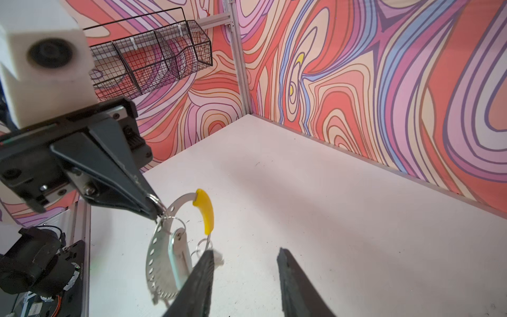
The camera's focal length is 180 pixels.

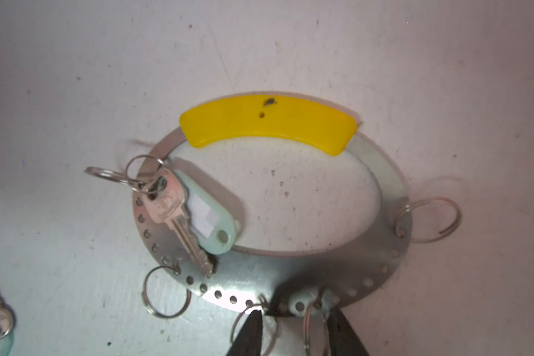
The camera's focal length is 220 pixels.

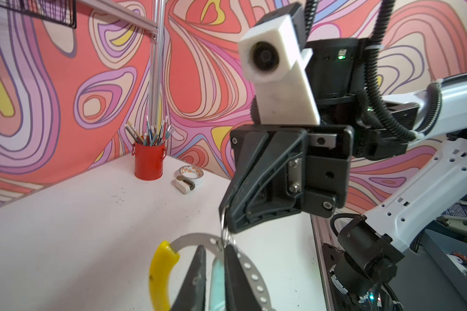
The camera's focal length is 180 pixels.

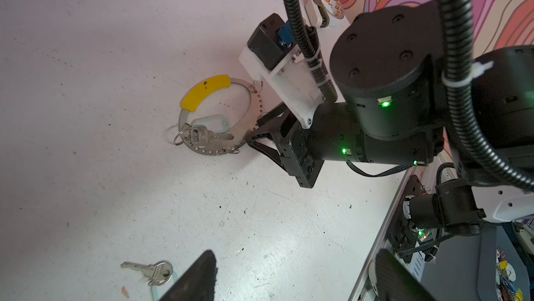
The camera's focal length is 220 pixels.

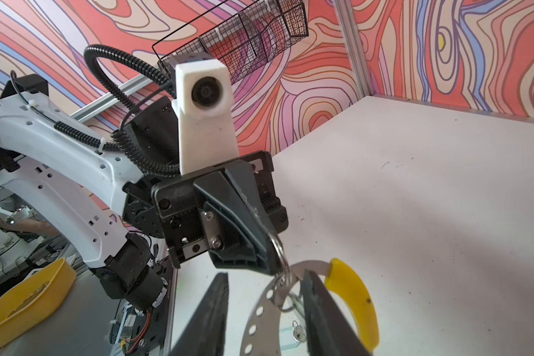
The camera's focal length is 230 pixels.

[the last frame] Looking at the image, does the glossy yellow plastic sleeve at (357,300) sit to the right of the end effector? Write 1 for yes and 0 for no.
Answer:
1
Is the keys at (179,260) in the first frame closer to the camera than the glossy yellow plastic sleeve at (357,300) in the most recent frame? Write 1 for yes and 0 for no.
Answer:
0
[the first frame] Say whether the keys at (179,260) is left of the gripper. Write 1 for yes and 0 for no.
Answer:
1
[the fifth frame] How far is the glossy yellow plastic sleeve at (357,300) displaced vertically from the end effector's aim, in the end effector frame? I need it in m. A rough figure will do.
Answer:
down: 0.02
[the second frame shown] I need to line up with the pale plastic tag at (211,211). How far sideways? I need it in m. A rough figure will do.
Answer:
left: 0.04
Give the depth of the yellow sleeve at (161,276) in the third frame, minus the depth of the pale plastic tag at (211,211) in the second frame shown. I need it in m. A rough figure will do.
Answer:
-0.03
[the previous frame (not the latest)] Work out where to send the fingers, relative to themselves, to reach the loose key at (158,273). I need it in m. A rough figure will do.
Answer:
left: 0.13, down: 0.11 and forward: 0.07
